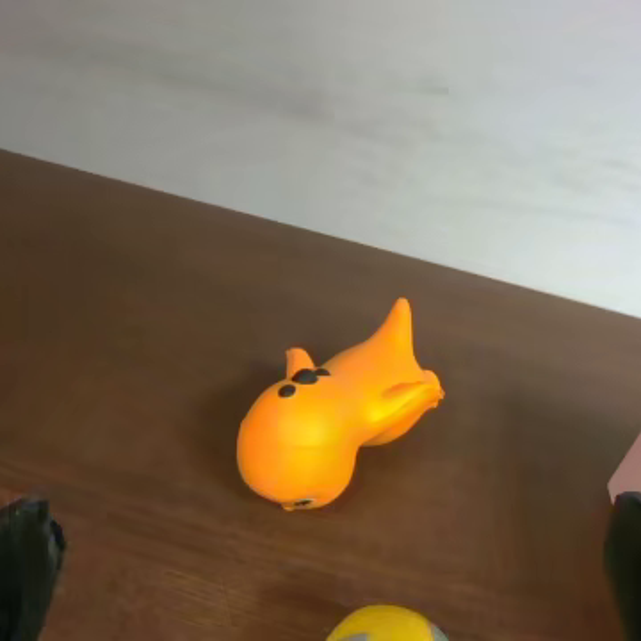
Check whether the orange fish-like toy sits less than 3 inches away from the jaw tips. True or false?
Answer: False
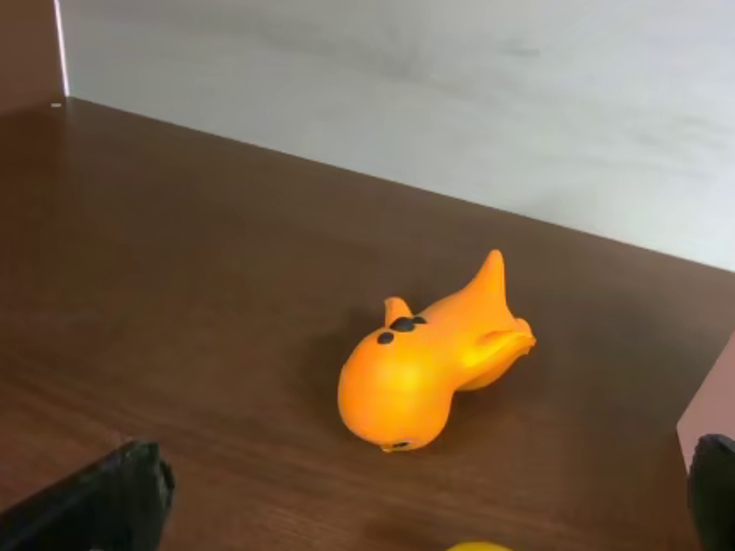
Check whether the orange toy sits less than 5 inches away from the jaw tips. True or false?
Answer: False
